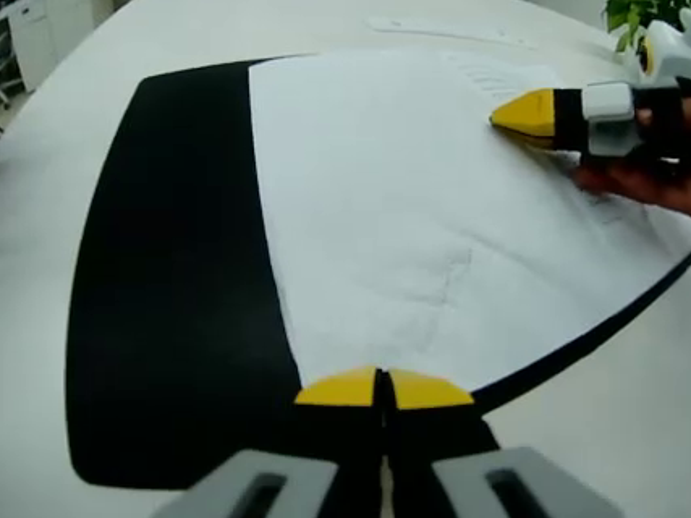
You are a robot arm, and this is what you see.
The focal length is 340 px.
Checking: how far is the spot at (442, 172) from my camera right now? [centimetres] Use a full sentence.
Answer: From where the picture was taken, the spot at (442, 172) is about 19.4 cm away.
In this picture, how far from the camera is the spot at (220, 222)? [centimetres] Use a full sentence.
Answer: Looking through the camera, the spot at (220, 222) is about 16.6 cm away.
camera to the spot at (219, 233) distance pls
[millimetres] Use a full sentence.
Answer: Seen from the camera, the spot at (219, 233) lies at a depth of 162 mm.
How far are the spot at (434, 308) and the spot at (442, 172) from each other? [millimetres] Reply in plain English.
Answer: Straight-line distance, the spot at (434, 308) to the spot at (442, 172): 91 mm.
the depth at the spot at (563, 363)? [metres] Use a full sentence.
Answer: From the lens, the spot at (563, 363) is about 0.133 m away.
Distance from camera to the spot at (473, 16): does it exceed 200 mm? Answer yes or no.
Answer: yes
